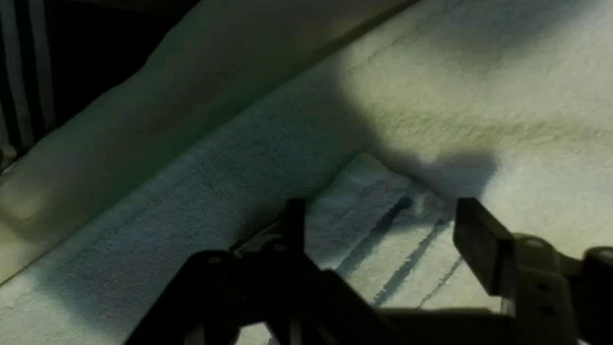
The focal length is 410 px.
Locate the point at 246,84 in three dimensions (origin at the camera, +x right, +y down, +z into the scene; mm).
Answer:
(-24, -35, 161)

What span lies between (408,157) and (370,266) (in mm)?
56

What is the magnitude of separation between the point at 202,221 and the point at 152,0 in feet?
0.31

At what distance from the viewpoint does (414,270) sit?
19.8 cm

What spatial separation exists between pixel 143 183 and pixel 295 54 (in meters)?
0.08

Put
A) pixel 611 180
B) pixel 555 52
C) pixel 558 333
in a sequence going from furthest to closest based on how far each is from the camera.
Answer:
pixel 611 180, pixel 555 52, pixel 558 333

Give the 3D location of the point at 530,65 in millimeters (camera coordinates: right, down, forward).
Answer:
(93, -45, 167)

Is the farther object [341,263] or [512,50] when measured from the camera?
[341,263]

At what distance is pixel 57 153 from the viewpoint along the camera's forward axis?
0.551ft

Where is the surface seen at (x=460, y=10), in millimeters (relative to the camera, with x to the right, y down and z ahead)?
(61, -64, 158)

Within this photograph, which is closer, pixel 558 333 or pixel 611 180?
pixel 558 333

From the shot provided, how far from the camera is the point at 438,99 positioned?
171 millimetres

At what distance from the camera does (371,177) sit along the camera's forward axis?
17.7 cm

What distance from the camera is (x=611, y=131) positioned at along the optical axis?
0.18 meters

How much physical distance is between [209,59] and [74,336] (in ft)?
0.47

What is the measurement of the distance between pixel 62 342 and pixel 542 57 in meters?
0.25

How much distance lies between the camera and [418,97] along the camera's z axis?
169mm

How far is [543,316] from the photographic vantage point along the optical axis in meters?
0.09

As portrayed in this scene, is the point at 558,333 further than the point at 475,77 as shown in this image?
No

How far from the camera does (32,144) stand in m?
0.19

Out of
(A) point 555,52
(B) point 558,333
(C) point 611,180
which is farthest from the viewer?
(C) point 611,180

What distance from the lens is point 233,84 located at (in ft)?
0.53

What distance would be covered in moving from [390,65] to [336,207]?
0.07m
